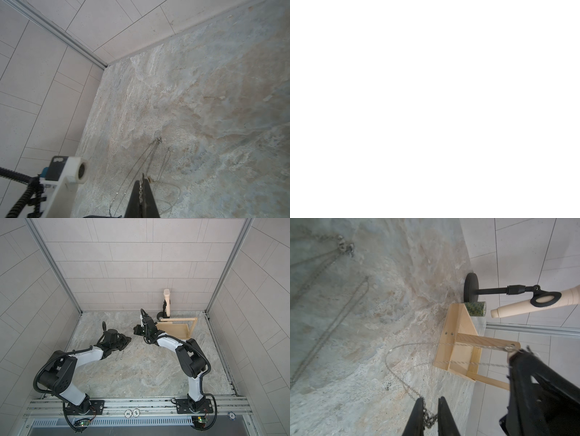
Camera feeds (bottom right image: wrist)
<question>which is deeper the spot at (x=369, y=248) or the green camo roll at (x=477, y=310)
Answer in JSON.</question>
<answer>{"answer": "green camo roll at (x=477, y=310)"}</answer>
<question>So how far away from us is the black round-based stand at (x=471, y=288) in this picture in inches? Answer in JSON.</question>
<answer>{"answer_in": 14.8}</answer>
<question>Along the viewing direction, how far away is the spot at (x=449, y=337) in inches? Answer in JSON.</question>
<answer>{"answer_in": 10.5}</answer>
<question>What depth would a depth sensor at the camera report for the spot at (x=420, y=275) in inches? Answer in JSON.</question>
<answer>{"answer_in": 7.9}</answer>
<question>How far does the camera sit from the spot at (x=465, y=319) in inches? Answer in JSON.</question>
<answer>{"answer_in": 12.3}</answer>
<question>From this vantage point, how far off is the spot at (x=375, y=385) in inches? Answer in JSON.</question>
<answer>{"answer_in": 5.9}</answer>
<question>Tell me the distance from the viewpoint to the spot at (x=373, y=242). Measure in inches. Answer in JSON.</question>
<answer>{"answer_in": 5.2}</answer>
